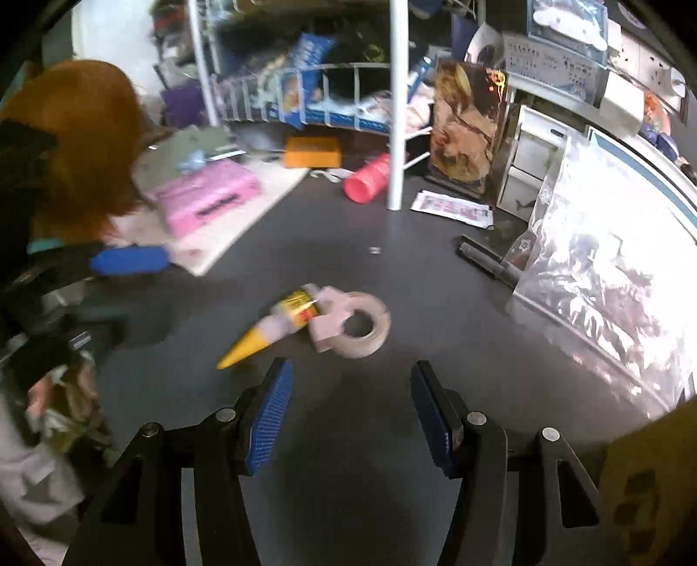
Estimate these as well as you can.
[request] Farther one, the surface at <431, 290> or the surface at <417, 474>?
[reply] surface at <431, 290>
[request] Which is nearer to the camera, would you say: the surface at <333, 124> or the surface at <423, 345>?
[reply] surface at <423, 345>
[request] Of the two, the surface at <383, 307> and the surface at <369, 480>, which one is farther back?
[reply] surface at <383, 307>
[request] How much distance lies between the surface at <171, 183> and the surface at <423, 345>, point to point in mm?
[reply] 327
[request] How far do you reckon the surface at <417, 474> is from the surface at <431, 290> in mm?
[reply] 125
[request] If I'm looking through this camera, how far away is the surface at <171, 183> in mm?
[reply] 256
